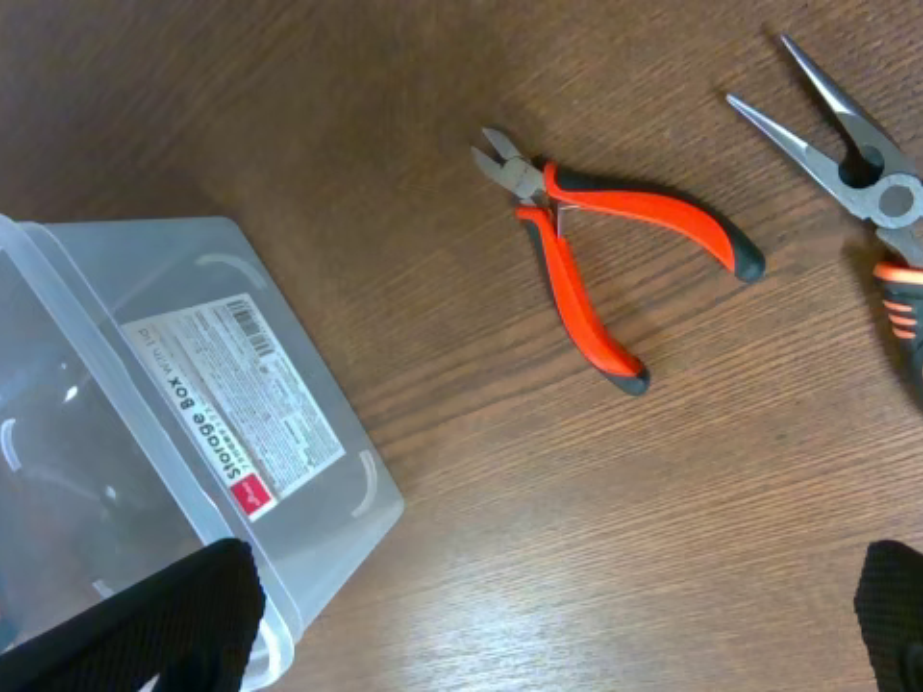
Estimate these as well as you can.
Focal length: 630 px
Question: Does the width of the white label exceed 5 in? True or false?
Answer: false

Question: Right or left? Which way must the white label be moved for it to appear horizontally centred in the photo?
Answer: right

